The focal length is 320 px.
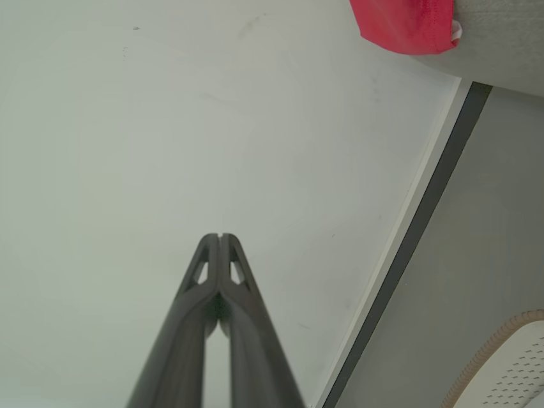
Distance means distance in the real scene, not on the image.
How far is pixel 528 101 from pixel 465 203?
18.9 centimetres

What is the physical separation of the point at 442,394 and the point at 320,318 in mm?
289

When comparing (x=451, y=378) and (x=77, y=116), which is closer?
(x=77, y=116)

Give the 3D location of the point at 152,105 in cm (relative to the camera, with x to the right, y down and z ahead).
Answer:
(-19.3, -16.1, 49.1)

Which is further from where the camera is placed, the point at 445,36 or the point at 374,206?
the point at 374,206

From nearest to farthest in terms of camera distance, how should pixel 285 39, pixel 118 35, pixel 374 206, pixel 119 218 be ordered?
1. pixel 118 35
2. pixel 285 39
3. pixel 119 218
4. pixel 374 206

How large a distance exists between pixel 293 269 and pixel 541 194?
435 mm

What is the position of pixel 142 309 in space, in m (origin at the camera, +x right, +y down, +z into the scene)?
(-0.305, 0.248, 0.683)

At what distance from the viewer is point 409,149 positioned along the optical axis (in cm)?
63.0

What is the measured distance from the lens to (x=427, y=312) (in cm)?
69.3

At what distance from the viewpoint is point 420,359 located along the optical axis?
0.696 meters

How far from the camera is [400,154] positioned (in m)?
0.631

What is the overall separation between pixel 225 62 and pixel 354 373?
888 mm

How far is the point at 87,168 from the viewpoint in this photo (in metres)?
0.511

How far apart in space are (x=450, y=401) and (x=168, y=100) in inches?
23.63

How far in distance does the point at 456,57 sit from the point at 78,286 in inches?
28.69

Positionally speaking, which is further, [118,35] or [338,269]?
[338,269]

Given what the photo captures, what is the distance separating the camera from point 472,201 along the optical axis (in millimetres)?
619

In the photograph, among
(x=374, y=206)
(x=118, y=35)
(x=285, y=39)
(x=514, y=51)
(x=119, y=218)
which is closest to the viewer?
(x=514, y=51)

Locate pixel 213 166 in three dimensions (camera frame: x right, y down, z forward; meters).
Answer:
(-0.107, -0.069, 0.560)

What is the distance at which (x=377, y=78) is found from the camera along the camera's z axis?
0.554m

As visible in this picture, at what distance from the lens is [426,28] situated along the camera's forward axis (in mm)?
260

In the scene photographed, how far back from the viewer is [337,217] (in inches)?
26.34
